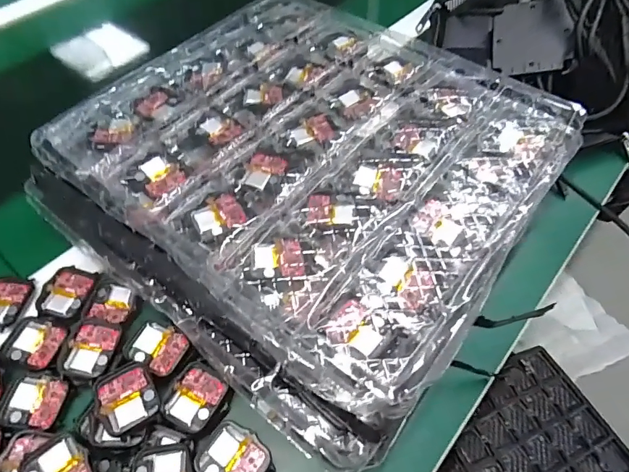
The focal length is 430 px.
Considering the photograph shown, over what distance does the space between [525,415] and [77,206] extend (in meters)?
0.855

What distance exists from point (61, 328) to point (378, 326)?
0.800 ft

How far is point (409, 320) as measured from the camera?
0.269 m

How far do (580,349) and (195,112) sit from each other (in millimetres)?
1118

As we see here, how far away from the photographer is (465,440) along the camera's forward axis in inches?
31.31

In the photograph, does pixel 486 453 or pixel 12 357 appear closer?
pixel 12 357

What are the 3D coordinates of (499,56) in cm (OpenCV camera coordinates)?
(19.6, -19.0, 46.6)

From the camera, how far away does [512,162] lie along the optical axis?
35.5cm

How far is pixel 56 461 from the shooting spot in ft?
0.897

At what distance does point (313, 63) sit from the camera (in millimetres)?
428

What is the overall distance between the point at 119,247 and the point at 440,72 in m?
0.330

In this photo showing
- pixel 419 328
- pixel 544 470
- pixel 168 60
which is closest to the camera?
pixel 419 328

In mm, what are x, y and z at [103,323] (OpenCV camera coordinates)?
(-162, 68, 327)

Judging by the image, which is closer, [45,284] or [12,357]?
[12,357]

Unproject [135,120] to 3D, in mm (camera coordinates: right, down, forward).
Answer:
(-154, -99, 371)

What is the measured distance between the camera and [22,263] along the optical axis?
0.383 metres

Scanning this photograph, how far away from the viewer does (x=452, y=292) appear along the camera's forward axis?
10.78 inches

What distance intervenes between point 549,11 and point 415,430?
0.438 meters

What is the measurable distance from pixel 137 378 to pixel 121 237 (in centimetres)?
10.4

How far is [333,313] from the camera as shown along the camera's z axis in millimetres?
273

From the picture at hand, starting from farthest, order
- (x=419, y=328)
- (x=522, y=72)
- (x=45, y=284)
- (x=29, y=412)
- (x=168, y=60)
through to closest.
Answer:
(x=522, y=72)
(x=168, y=60)
(x=45, y=284)
(x=29, y=412)
(x=419, y=328)

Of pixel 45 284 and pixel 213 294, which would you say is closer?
pixel 213 294

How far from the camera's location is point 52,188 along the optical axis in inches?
13.35
